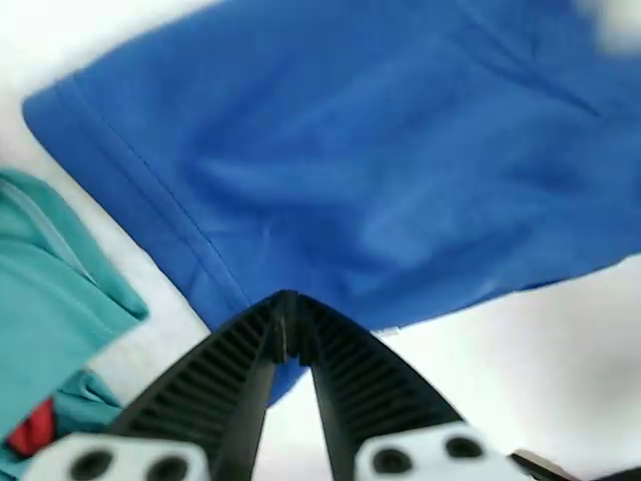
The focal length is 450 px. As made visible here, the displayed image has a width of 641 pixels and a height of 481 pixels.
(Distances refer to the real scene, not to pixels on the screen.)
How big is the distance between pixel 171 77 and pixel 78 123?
3.6 centimetres

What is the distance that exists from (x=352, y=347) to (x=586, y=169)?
12.7cm

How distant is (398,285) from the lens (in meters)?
0.190

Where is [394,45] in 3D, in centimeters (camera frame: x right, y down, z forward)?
(2.4, -6.3, 14.7)

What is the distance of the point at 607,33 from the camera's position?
0.148 metres

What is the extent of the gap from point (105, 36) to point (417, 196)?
4.65 inches

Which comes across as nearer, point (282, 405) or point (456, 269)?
point (456, 269)

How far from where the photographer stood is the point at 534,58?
153mm

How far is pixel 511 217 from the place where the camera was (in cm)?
18.1

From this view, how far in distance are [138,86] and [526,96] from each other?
0.433ft

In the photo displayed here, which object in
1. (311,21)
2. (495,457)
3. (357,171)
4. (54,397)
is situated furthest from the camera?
(54,397)

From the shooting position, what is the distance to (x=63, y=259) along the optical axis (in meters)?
0.170

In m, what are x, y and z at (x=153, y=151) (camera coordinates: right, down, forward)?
(-0.058, -0.031, 0.158)

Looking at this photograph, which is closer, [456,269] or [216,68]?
[216,68]

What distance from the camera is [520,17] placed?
0.145 meters

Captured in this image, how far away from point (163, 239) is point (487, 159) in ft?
0.416

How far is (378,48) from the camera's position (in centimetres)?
14.7

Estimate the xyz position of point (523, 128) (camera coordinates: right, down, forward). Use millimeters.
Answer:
(74, -41, 165)

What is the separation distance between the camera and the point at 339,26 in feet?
0.468

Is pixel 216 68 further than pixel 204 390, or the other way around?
pixel 216 68

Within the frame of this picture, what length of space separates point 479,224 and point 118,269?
0.145 meters

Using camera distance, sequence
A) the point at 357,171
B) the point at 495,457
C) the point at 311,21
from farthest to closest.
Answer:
the point at 357,171 > the point at 311,21 > the point at 495,457

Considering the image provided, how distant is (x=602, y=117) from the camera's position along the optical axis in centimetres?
16.4
